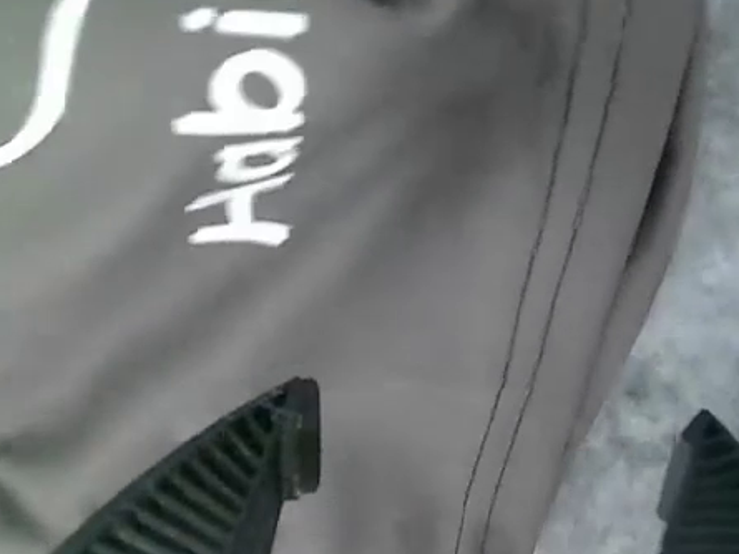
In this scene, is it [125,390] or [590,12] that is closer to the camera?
[590,12]

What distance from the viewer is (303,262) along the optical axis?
0.494 feet

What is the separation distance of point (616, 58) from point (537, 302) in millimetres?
53

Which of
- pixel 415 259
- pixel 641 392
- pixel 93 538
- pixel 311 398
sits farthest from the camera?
pixel 641 392

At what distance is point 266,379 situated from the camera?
0.168 m

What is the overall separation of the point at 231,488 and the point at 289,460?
0.057 feet

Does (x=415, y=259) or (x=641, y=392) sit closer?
(x=415, y=259)

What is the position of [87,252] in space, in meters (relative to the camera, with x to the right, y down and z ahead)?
(-0.056, -0.005, 0.148)

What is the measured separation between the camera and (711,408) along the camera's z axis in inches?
6.96

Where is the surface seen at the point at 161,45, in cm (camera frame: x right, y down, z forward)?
(-3.5, -3.9, 12.7)

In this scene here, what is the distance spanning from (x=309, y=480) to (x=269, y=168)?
0.186 feet

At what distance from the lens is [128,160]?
0.454ft

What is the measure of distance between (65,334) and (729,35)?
0.143 metres

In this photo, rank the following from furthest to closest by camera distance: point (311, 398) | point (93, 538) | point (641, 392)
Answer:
point (641, 392) → point (311, 398) → point (93, 538)

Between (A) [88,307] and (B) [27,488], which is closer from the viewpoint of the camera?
(A) [88,307]

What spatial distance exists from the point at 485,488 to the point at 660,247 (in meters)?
0.078

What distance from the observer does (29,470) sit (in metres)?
0.185

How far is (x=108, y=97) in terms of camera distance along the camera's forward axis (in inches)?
5.20

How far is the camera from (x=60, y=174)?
0.463ft

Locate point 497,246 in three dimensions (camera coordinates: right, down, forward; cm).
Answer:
(2.6, -0.6, 15.2)

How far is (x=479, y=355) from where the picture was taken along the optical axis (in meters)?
0.168

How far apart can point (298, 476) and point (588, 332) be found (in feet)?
0.255

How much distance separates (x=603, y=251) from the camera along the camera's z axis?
15.3 cm
